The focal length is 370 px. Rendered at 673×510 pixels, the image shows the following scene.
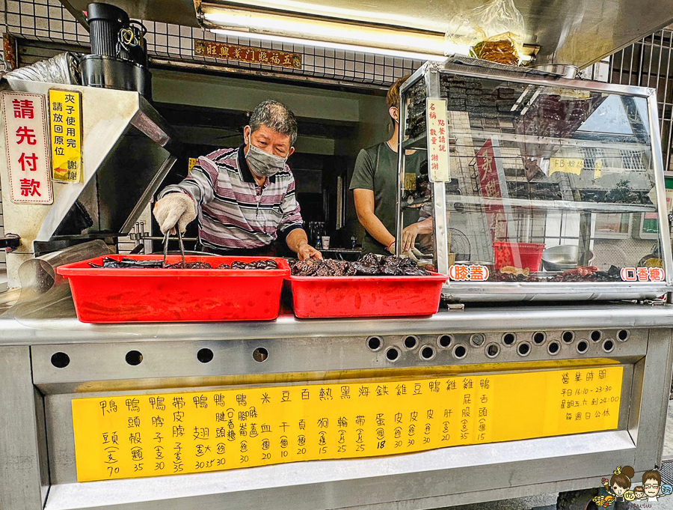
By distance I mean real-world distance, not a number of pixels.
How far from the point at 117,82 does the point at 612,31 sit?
7.81 feet

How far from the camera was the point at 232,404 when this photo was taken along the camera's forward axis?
1.13 m

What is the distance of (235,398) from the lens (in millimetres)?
1134

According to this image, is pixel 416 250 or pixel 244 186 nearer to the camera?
pixel 416 250

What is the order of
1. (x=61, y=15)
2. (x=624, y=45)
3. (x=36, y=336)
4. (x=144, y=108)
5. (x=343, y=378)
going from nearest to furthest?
(x=36, y=336) → (x=343, y=378) → (x=144, y=108) → (x=624, y=45) → (x=61, y=15)

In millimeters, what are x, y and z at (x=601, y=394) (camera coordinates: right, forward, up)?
(1039, 1444, -545)

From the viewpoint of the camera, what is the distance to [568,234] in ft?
5.35

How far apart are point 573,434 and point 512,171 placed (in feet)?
3.55

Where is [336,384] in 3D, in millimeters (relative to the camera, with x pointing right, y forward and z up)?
(1, 1201, -421)

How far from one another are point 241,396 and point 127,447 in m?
0.35

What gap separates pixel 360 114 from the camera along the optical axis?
16.3 feet

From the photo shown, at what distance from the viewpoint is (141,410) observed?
1080 millimetres

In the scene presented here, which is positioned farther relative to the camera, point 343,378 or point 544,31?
point 544,31

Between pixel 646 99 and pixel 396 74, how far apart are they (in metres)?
2.46

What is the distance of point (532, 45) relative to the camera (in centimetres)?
210

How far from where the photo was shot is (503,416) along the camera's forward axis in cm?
136

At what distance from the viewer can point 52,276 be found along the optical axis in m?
1.20

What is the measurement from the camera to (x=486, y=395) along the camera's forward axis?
1333 millimetres

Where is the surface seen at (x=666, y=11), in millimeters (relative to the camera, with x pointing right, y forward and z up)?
(1477, 1649, 1087)

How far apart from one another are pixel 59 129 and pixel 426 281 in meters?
1.32

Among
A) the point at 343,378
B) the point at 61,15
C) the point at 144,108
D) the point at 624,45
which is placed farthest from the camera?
the point at 61,15

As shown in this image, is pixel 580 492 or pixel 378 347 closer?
pixel 378 347

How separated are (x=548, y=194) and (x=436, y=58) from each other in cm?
109
